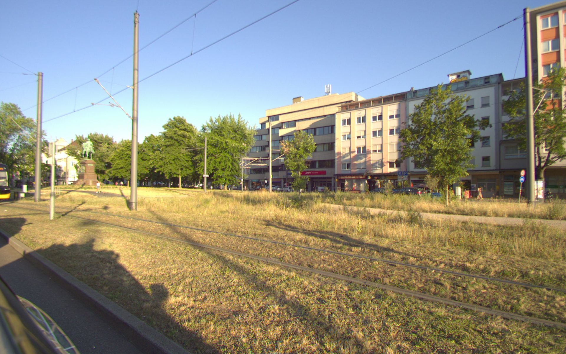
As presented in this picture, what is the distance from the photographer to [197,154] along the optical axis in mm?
68714

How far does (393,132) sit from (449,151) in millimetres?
39473

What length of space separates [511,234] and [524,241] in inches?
65.7

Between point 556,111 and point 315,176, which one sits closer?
point 556,111

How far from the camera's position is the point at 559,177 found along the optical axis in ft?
129

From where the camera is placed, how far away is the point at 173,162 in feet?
217

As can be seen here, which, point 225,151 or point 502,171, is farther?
point 225,151

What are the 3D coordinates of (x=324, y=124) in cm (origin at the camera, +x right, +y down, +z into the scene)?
(1093, -1196, 6972)

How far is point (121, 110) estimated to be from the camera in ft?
54.5

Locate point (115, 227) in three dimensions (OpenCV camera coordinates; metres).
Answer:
(-5.99, 1.83, 10.77)

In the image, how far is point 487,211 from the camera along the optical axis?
14.3 metres

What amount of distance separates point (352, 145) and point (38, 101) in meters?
48.7

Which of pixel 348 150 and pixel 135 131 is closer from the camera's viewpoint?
pixel 135 131

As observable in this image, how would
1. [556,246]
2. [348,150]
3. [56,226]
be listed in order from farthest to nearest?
1. [348,150]
2. [56,226]
3. [556,246]

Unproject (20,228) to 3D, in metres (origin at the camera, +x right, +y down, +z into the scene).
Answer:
(-8.37, 1.66, 9.54)

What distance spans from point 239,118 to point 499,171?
46.9 m

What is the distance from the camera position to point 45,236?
316 inches

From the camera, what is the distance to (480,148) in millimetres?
44678

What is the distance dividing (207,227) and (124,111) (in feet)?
33.4

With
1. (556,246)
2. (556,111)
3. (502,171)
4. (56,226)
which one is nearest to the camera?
(556,246)

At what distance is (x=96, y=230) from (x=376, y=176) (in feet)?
171

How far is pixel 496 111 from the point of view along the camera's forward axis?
43323 millimetres

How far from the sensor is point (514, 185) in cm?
4181
